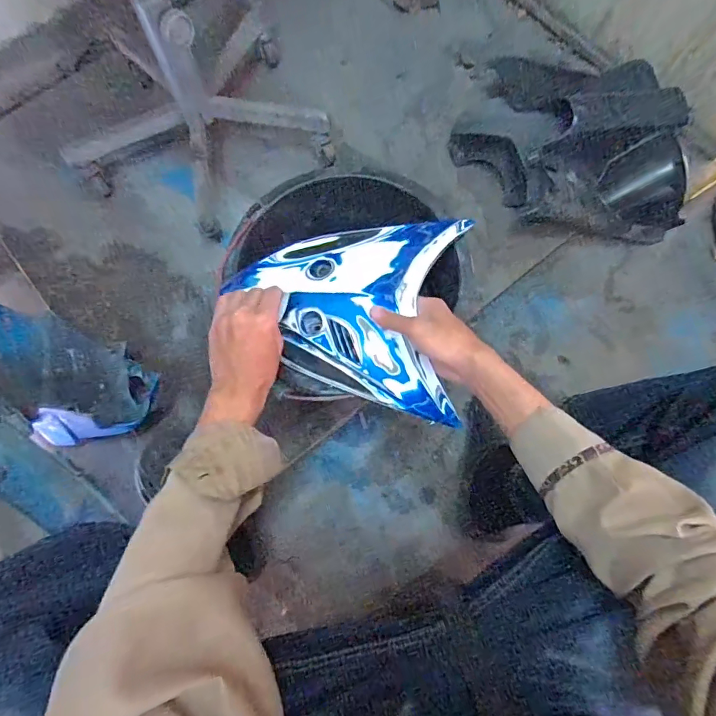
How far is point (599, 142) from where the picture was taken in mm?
816

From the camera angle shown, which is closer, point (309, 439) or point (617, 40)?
point (309, 439)

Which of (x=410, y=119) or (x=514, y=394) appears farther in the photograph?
(x=410, y=119)

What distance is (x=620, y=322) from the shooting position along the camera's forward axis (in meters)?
0.832

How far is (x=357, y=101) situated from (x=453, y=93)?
22.0cm

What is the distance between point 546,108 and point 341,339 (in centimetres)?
67.0

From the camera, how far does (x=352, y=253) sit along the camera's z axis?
0.568m

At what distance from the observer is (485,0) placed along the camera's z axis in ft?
3.539

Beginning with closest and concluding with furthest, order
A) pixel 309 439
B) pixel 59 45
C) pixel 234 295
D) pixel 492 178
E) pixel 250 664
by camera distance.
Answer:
pixel 250 664 < pixel 234 295 < pixel 309 439 < pixel 492 178 < pixel 59 45

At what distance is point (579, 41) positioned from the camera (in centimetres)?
97.3

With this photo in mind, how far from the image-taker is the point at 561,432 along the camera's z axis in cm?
39.6

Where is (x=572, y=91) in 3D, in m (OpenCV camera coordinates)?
(0.408, -0.505, 0.843)

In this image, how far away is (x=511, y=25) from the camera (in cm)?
103.9

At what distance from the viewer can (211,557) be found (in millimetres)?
367

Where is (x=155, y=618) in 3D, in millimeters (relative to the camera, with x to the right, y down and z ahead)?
(-143, 185, 315)

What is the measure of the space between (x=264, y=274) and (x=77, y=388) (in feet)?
1.605

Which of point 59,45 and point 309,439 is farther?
point 59,45

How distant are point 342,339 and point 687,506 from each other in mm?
363

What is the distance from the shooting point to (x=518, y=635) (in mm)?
384

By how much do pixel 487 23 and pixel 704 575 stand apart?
1211 millimetres

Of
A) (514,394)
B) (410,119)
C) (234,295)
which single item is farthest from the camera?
(410,119)

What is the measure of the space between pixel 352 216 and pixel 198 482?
43.8 centimetres

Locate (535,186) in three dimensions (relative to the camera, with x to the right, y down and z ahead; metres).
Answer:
(0.337, -0.324, 0.842)
